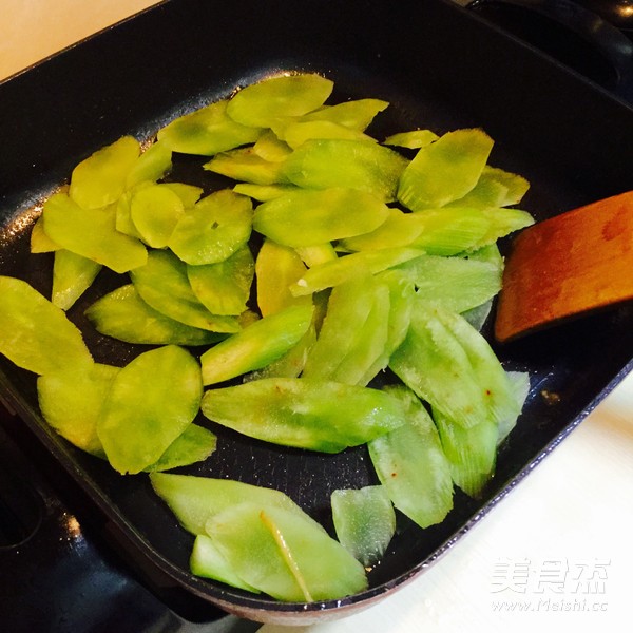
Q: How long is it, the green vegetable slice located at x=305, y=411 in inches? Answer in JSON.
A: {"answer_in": 3.3}
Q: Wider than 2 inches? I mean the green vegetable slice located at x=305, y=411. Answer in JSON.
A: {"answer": false}
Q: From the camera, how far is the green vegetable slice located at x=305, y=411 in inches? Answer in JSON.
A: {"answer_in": 17.3}
